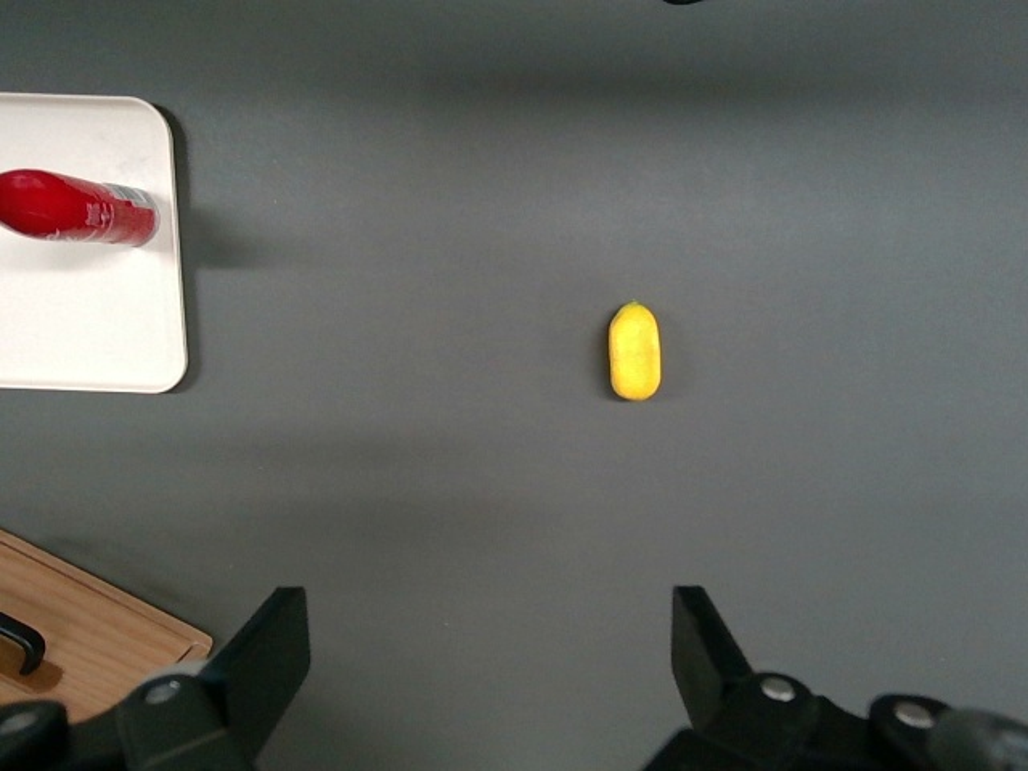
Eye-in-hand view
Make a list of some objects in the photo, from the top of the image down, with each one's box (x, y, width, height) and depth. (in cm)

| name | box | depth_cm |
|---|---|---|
| white tray | [0, 93, 186, 301] | 58.7 |
| red bottle | [0, 170, 157, 76] | 44.0 |
| wooden box | [0, 530, 212, 191] | 58.0 |

